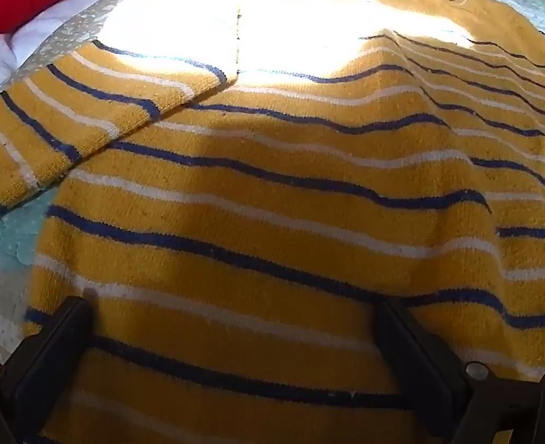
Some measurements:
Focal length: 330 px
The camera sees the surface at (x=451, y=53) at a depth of 204 mm.
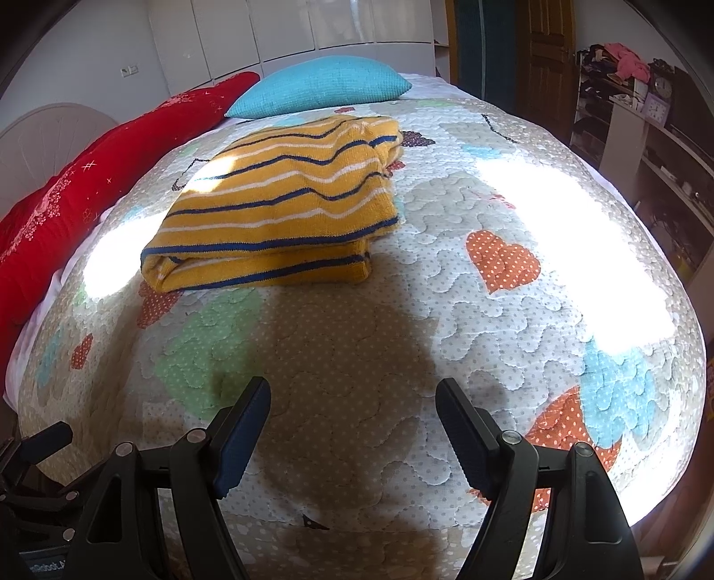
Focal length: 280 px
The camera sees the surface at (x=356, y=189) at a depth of 179 mm.
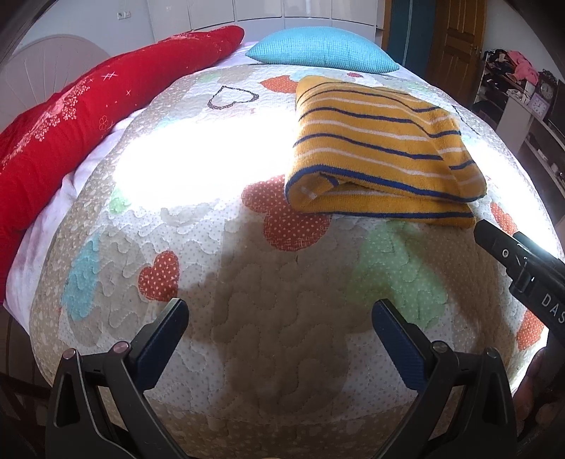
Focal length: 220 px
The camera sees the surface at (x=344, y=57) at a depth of 432 mm.
